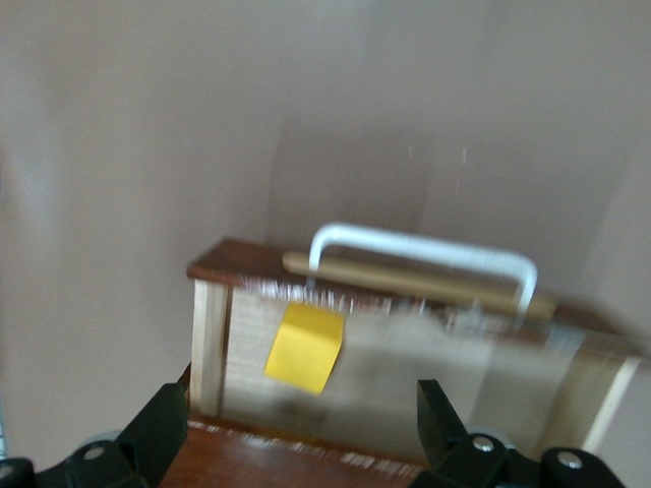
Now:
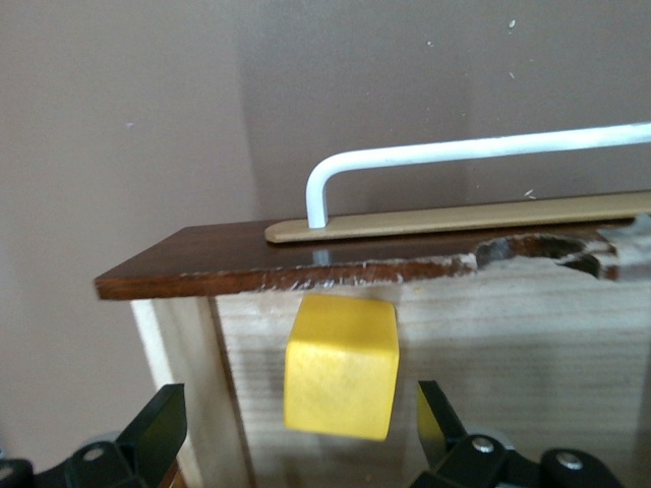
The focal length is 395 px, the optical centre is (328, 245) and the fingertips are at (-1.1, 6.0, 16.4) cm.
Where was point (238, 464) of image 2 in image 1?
[215, 398]
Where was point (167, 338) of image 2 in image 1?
[208, 307]
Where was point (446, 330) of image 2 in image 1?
[368, 340]
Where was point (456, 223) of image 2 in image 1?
[389, 279]
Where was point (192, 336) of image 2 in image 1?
[217, 309]
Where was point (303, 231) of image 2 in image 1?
[304, 265]
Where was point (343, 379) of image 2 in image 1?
[306, 354]
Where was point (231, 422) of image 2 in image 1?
[218, 369]
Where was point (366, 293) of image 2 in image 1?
[331, 308]
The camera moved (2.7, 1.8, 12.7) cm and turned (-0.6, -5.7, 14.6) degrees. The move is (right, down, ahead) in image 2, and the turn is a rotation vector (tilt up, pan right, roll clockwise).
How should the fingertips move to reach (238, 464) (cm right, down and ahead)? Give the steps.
Same point in image 1: (215, 398)
Lens distortion: small
Without the rotation = (215, 398) rotated by (0.6, 5.7, -14.6) degrees = (297, 409)
Disparity in x = 297 − 238 = 59 px
Pixels from centre = 297 − 328 = -31 px
Depth = (focal length × move right − pixels from centre × move ahead) / disparity = (395 × 2.7 − (-31) × 12.7) / 59 = (1066.5 − (-393.7)) / 59 = 1460.2 / 59 = 24.7 cm
Right of the camera = (x − centre x) × depth / focal length = (238 − 328) × 24.7 / 395 = -5.6 cm
Down from the camera = (y − centre y) × depth / focal length = (464 − 245) × 24.7 / 395 = 13.7 cm
From the fingertips = (right, down, depth) − fingertips = (-5.6, 13.7, 24.7) − (-1.1, 6.0, 16.4) = (-4.5, 7.7, 8.3) cm
Between the fingers? no
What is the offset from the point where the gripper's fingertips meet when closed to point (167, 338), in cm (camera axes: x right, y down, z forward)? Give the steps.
Same point in image 1: (208, 307)
Lens distortion: small
Without the rotation = (208, 307) rotated by (0.6, 5.7, -14.6) degrees = (268, 324)
Disparity in x = 268 − 167 = 101 px
Pixels from centre = 268 − 328 = -60 px
Depth = (focal length × move right − pixels from centre × move ahead) / disparity = (395 × 2.7 − (-60) × 12.7) / 101 = (1066.5 − (-762)) / 101 = 1828.5 / 101 = 18.1 cm
Right of the camera = (x − centre x) × depth / focal length = (167 − 328) × 18.1 / 395 = -7.4 cm
Down from the camera = (y − centre y) × depth / focal length = (338 − 245) × 18.1 / 395 = 4.3 cm
From the fingertips = (right, down, depth) − fingertips = (-7.4, 4.3, 18.1) − (-1.1, 6.0, 16.4) = (-6.3, -1.7, 1.7) cm
Between the fingers? no
